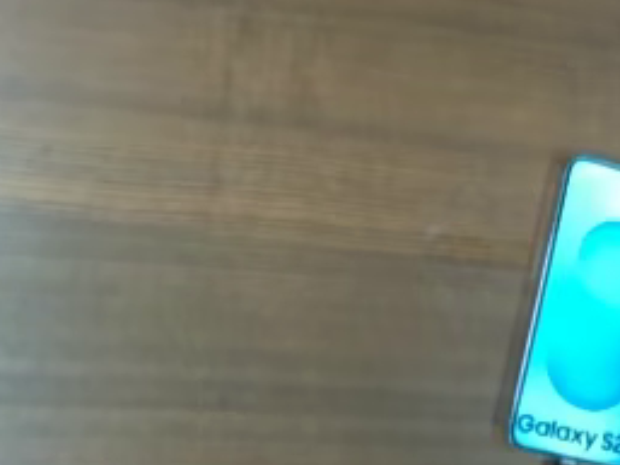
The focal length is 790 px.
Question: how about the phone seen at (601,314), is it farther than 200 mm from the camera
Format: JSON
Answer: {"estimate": true}

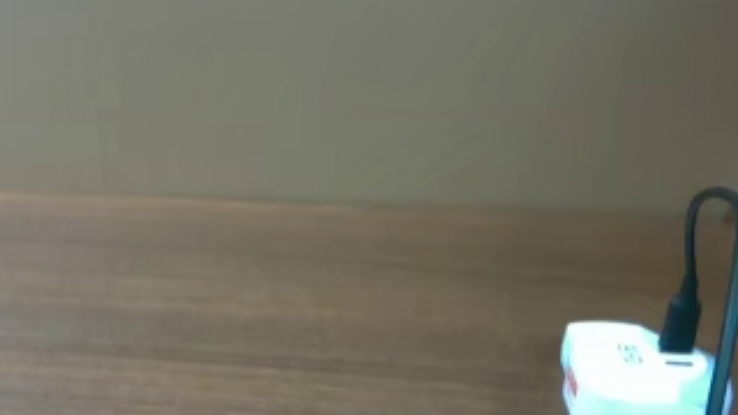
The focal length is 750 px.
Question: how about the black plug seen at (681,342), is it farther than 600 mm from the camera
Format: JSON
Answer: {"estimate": false}

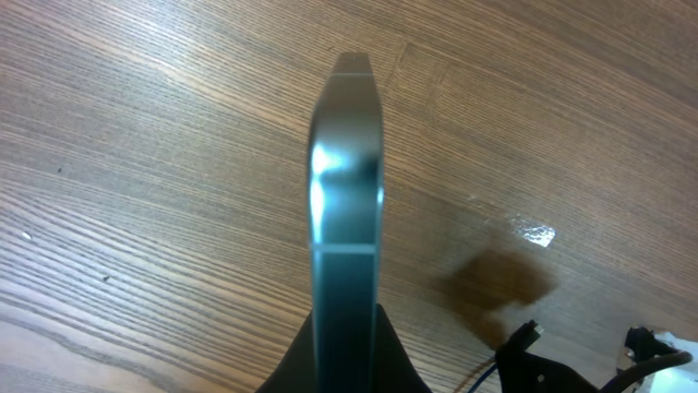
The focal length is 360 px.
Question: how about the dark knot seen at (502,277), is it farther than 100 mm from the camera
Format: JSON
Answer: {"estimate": true}

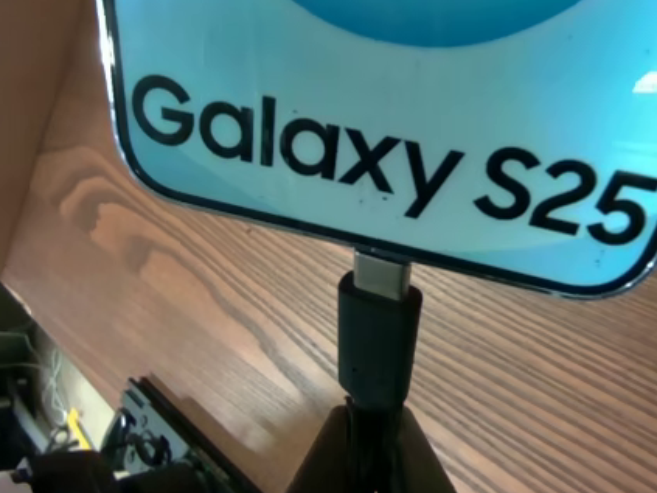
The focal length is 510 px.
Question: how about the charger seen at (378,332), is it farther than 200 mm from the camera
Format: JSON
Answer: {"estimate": false}

